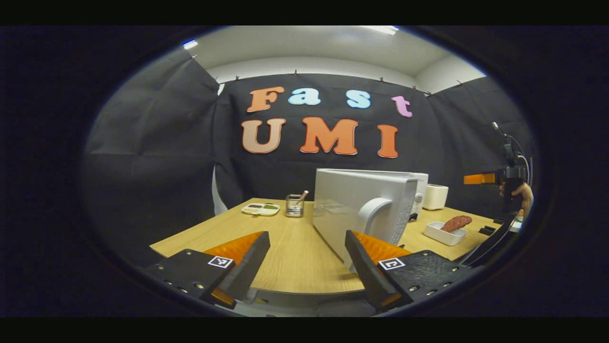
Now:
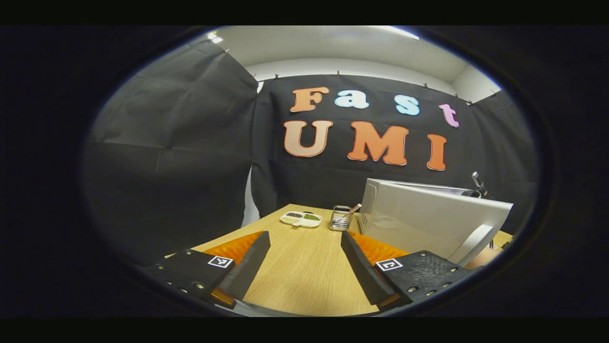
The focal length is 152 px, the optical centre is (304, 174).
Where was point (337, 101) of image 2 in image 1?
[290, 99]
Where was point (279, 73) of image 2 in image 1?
[239, 75]
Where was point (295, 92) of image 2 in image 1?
[252, 93]
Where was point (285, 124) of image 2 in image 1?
[243, 123]
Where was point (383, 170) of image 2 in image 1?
[335, 160]
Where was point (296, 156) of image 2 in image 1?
[253, 153]
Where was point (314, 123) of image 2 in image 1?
[268, 121]
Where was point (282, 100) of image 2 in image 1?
[240, 101]
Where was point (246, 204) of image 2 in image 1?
[214, 201]
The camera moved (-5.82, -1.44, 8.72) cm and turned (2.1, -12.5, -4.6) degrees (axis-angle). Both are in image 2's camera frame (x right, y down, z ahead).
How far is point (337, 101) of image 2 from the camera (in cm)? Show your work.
Same point in image 1: (290, 99)
Lens distortion: too large to triangulate
Depth by eye: about 89.8 cm
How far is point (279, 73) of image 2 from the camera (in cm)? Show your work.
Same point in image 1: (239, 75)
Lens distortion: too large to triangulate
Depth by eye: about 112.4 cm
